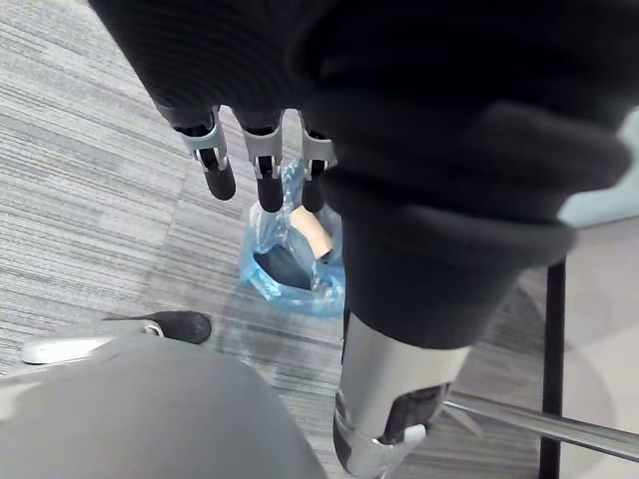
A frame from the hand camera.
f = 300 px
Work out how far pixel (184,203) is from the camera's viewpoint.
22.7 inches
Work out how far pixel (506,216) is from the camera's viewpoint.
2.2 inches
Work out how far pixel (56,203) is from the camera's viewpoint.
19.6 inches
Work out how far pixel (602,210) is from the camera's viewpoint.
24.4 inches
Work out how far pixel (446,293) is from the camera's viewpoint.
2.7 inches
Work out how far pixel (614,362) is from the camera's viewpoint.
30.0 inches
